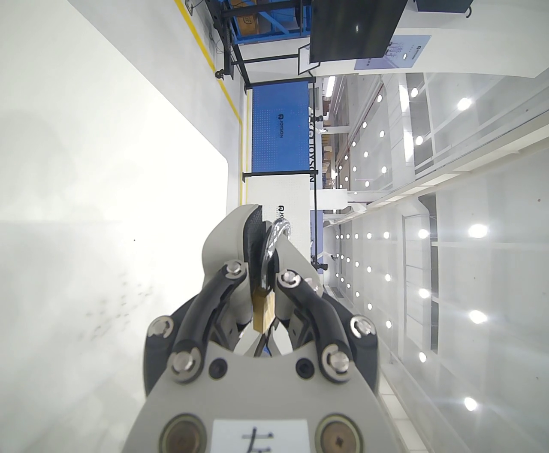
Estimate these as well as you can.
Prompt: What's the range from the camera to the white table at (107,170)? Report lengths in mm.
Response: ~241 mm

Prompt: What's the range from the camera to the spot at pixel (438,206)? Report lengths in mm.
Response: ~4532 mm

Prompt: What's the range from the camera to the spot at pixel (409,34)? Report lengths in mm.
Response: ~2292 mm

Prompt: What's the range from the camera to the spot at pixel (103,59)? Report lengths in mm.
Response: ~223 mm

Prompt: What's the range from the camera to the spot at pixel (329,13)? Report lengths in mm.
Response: ~1680 mm

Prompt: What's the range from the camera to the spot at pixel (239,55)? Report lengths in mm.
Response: ~2748 mm

